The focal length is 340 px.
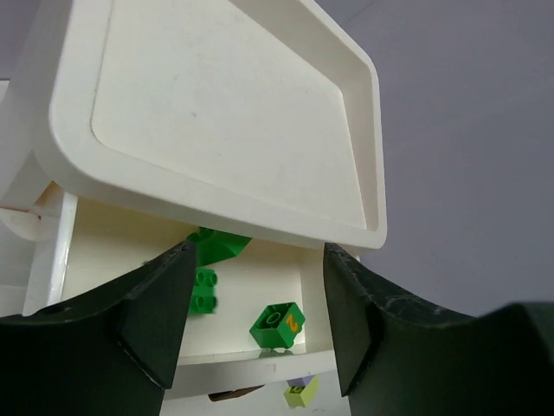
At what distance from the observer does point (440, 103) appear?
55.6 cm

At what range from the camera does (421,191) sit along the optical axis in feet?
2.022

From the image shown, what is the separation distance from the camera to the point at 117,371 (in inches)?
2.96

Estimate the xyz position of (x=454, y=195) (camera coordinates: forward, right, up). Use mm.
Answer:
(587, 319, 28)

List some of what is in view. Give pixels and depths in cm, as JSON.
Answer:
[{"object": "green lego", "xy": [279, 325], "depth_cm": 26.1}, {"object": "drawer", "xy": [260, 360], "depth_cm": 19.5}]

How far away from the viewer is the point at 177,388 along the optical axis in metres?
0.157

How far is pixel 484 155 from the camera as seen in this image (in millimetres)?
542

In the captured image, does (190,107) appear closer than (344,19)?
Yes

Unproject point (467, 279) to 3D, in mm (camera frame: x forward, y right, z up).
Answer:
(618, 360, -125)

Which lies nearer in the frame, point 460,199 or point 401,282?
point 460,199

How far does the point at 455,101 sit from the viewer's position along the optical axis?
543mm

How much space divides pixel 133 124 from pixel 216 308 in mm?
156

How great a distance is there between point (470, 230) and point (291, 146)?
478 millimetres

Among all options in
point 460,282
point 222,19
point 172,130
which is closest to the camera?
point 172,130

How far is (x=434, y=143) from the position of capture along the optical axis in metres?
0.581

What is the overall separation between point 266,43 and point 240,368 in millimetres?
240

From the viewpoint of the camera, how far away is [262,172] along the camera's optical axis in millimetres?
224

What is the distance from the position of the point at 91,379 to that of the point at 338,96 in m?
0.335
